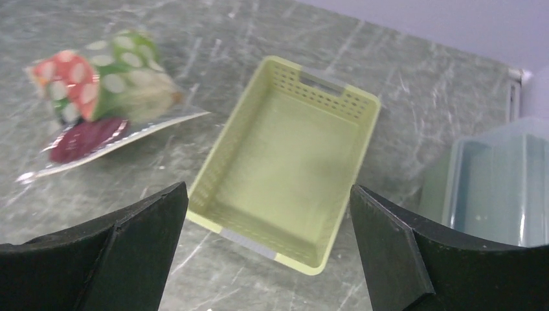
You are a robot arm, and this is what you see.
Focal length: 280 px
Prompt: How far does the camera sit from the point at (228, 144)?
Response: 18.0 inches

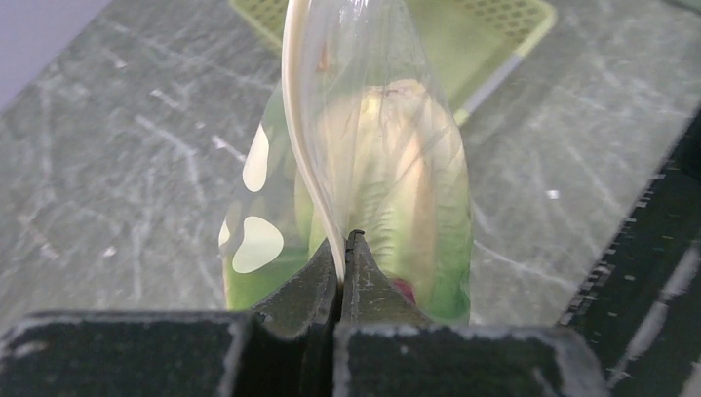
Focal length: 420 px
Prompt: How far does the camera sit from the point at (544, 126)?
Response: 18.2 inches

